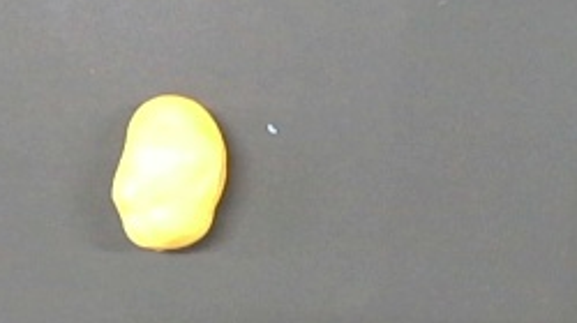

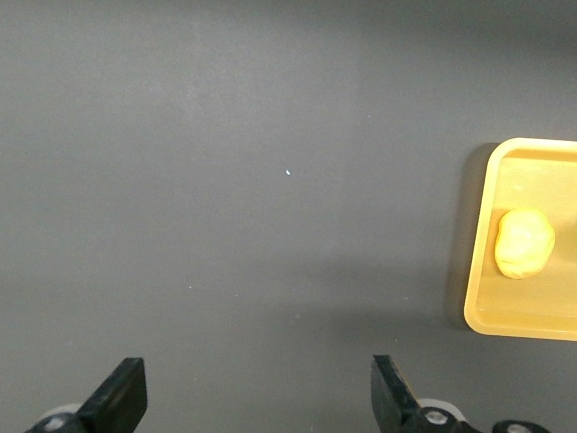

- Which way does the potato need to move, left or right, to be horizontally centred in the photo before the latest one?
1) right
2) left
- 1) right
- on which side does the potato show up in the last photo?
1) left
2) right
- 2) right
